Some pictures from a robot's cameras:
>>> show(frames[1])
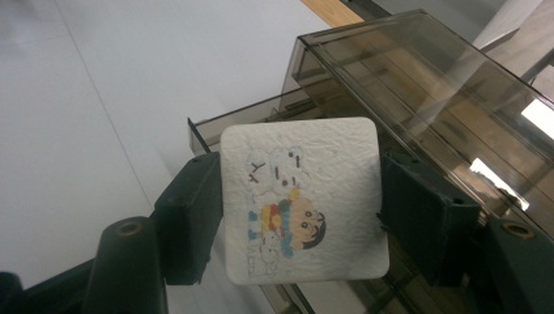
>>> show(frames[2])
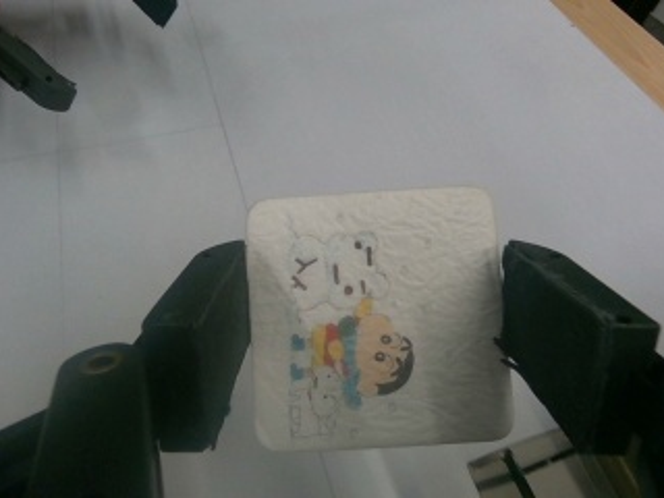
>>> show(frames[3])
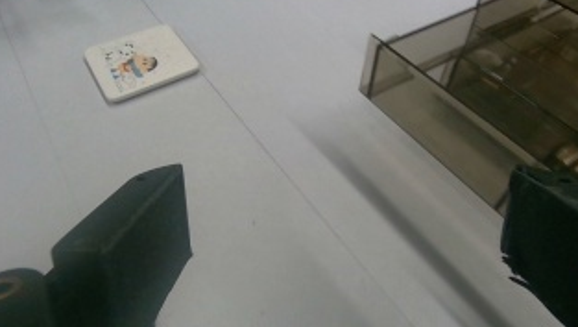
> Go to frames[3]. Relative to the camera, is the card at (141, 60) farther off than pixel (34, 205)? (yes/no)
yes
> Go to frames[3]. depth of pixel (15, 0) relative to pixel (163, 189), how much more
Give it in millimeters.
221 mm
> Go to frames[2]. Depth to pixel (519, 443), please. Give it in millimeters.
184 mm
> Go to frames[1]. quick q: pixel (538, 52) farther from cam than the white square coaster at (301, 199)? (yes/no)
yes
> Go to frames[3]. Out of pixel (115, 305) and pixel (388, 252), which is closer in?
pixel (115, 305)
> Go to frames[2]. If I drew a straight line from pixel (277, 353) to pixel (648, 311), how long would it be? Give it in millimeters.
220 mm
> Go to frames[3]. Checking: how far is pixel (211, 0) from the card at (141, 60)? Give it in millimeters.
85 mm
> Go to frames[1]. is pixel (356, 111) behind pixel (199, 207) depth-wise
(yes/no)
yes
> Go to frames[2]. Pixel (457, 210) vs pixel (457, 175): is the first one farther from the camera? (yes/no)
no
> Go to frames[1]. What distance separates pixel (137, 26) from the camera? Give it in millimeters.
325 mm
